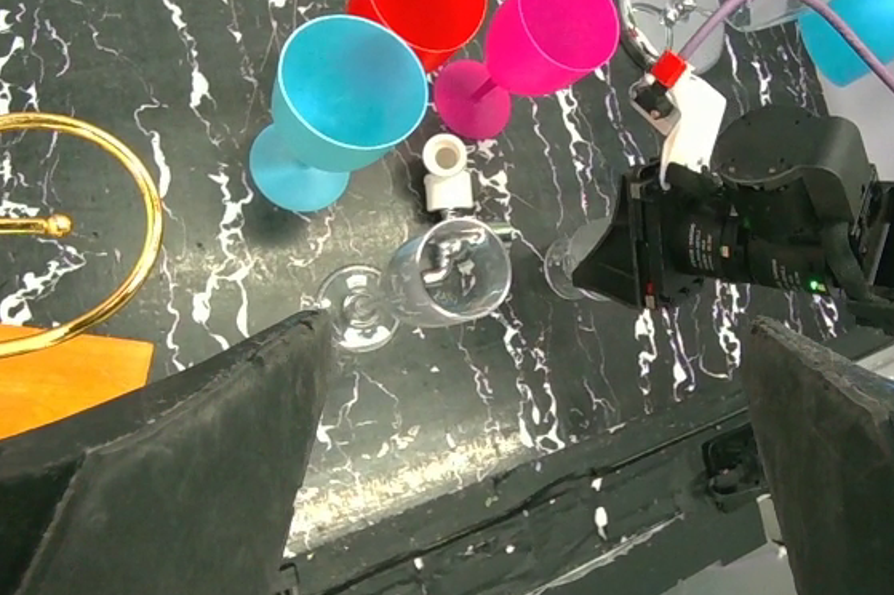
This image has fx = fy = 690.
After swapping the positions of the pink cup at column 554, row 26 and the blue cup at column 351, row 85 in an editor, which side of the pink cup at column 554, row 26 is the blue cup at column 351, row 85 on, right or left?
Right
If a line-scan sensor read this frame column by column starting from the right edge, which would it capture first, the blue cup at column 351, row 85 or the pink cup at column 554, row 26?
The pink cup
